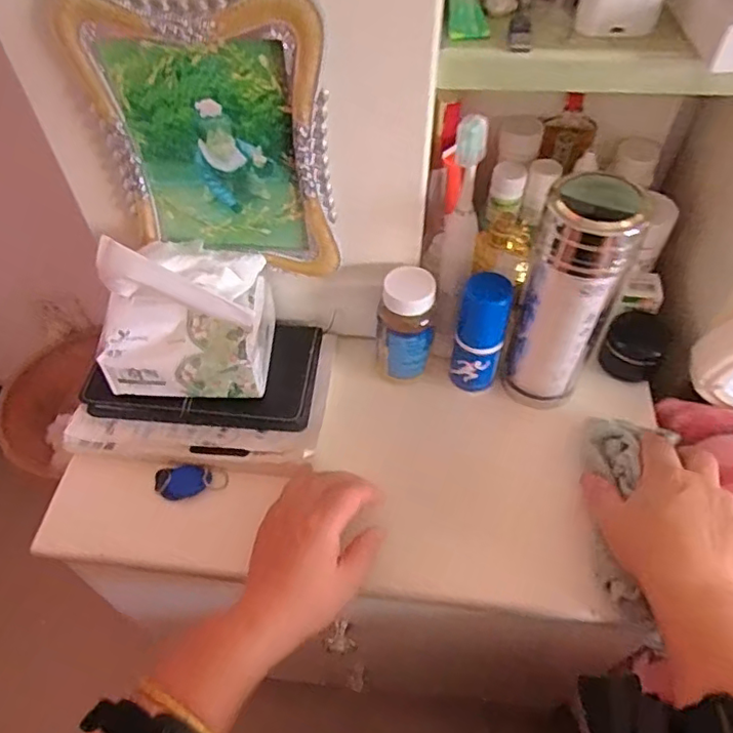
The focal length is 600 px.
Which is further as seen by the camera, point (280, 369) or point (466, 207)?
point (280, 369)

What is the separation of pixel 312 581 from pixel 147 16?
339mm

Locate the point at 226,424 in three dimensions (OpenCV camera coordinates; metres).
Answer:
(-0.113, 0.047, 0.473)

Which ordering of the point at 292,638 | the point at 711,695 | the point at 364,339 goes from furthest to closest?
the point at 364,339
the point at 292,638
the point at 711,695

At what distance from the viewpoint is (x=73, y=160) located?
440 millimetres

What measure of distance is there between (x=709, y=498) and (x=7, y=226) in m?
1.13

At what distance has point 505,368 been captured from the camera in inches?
20.05

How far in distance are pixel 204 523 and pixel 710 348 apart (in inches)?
16.55

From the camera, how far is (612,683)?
1.096 ft

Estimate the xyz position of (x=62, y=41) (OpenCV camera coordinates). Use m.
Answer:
(-0.179, -0.190, 0.356)

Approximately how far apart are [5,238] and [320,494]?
3.149 ft

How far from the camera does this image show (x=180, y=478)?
1.493 feet

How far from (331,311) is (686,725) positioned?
1.246ft

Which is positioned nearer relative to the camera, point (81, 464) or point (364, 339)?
point (81, 464)

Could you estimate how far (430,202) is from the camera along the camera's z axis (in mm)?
519

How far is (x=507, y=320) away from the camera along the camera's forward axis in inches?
18.75

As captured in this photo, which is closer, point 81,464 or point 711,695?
point 711,695

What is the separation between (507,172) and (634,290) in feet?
0.48

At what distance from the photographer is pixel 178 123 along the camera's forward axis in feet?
1.28

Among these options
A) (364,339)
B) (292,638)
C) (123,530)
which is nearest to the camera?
(292,638)

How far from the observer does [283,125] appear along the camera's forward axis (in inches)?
15.07

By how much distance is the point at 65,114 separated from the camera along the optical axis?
412 mm

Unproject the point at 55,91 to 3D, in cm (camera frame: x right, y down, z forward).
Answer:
(-20.6, -18.1, 39.8)
